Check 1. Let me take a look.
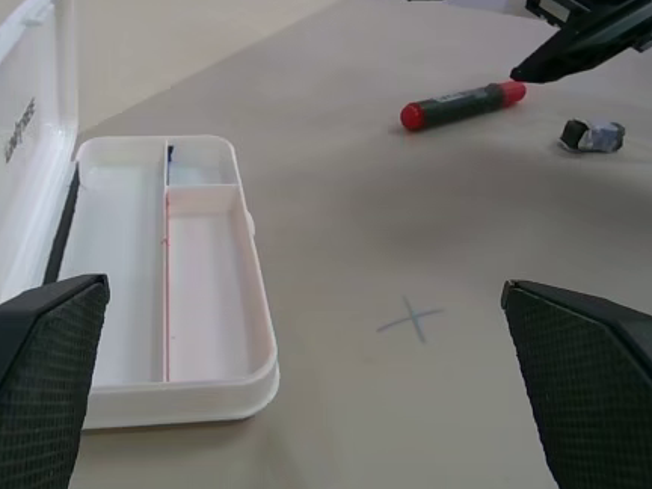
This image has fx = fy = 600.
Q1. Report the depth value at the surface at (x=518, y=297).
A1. 4.1 inches.

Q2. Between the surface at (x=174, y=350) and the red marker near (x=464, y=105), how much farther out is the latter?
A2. 8.5 inches.

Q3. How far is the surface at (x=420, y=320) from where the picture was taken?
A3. 9.5 inches.

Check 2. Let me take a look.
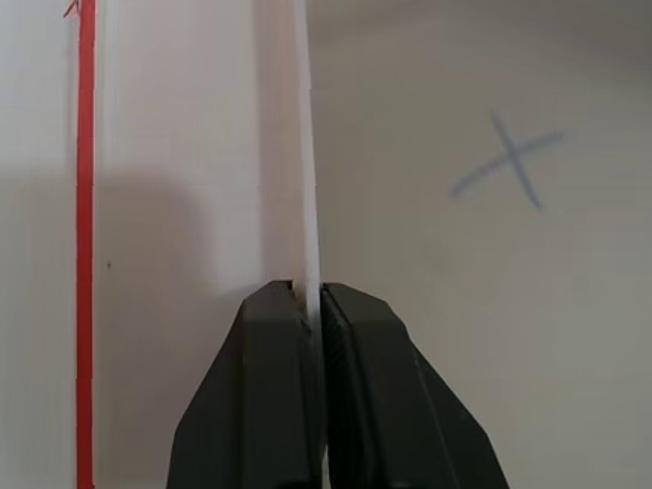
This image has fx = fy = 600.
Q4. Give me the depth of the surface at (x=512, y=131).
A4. 5.6 inches.

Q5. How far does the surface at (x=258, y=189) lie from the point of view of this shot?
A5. 4.6 inches.

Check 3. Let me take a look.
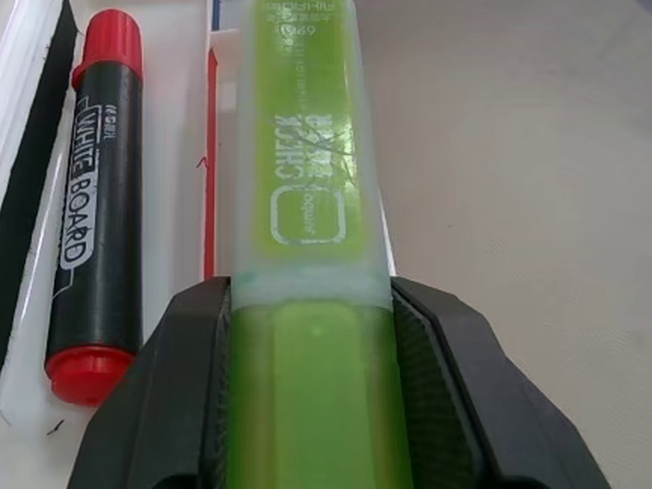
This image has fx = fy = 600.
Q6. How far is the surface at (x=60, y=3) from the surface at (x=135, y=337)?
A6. 4.9 inches.

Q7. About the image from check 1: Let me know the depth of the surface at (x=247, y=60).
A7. 20.1 inches.

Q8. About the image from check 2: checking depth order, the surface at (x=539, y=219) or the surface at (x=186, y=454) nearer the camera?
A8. The surface at (x=186, y=454).

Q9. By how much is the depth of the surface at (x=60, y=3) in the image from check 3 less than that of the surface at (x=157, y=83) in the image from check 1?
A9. 10.3 inches.

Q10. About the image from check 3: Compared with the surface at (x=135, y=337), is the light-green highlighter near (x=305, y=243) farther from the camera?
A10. No.

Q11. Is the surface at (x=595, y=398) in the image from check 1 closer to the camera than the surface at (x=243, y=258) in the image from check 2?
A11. Yes.

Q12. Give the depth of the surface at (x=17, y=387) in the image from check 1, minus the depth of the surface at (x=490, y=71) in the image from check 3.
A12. -4.7 inches.

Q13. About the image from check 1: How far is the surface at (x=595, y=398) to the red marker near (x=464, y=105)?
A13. 14.7 inches.

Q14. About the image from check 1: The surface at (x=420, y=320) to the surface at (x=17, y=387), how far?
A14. 7.6 inches.

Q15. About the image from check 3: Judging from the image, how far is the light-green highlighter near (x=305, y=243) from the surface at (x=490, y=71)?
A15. 4.6 inches.

